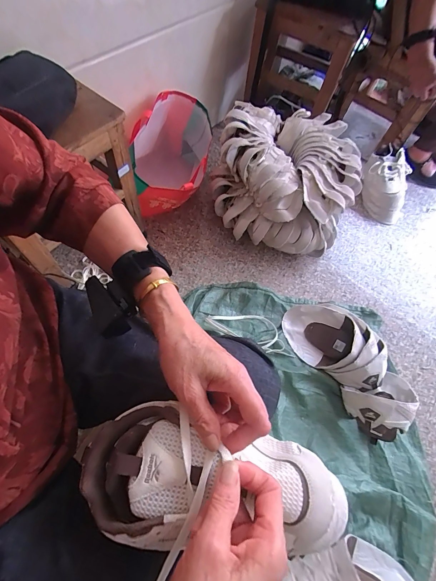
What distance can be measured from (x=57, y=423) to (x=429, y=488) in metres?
0.777

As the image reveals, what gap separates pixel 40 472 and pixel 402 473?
0.715 meters

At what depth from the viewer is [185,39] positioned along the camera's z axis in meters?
0.887

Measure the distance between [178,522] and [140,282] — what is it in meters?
0.202

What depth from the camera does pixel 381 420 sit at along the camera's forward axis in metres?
0.601

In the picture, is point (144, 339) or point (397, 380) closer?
point (144, 339)

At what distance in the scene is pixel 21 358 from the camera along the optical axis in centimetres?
27.9

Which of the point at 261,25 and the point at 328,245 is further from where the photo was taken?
the point at 328,245

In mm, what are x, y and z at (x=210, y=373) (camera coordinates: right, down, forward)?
(-6, 69, 237)

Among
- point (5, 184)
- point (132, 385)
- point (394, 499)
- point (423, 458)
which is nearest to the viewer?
point (5, 184)

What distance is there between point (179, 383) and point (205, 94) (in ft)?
3.323

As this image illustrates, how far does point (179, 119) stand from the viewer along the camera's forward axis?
828 mm

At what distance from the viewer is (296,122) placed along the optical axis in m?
0.757

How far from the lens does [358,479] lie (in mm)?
614

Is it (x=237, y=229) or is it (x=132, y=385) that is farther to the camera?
(x=237, y=229)

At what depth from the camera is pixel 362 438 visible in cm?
66.9

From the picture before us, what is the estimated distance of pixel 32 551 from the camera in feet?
0.830

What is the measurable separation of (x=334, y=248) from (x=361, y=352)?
35.9 cm

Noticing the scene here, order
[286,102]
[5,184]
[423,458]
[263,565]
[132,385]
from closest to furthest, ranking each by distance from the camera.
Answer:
[263,565]
[5,184]
[132,385]
[423,458]
[286,102]

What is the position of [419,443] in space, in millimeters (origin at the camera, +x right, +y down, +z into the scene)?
(472, 359, 669)

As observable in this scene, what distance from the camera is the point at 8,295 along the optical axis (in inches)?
9.59

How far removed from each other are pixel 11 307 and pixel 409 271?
98.3 centimetres

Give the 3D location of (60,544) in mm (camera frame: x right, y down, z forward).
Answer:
(-143, 231, 260)
